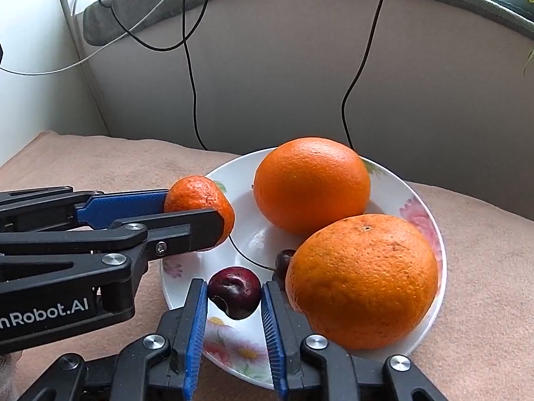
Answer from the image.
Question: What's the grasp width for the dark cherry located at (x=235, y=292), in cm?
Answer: 2.3 centimeters

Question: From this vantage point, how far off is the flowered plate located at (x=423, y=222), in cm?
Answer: 15.3 centimeters

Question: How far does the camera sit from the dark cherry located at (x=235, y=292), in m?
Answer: 0.113 meters

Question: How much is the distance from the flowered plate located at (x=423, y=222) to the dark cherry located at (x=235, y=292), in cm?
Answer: 13.4 centimeters

